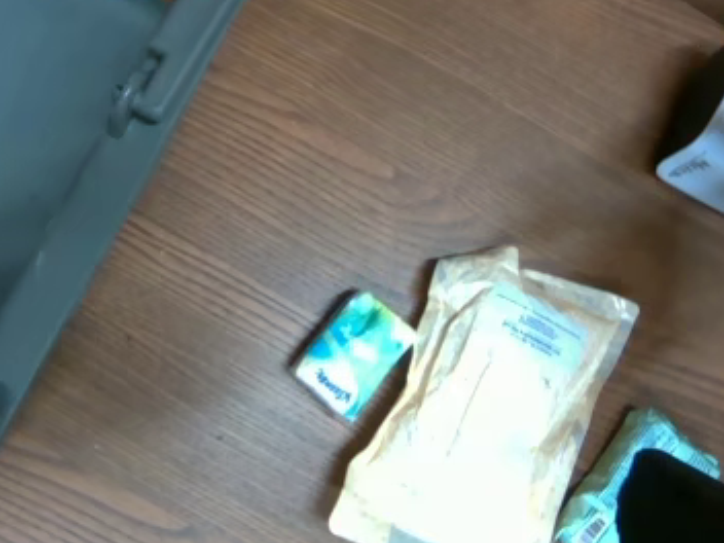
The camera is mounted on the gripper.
Moving right, would the small teal packet be retreating from the gripper?
Options: Yes | No
Yes
Relative to the beige pouch, is the gripper on the left side?
Options: Yes | No
Yes
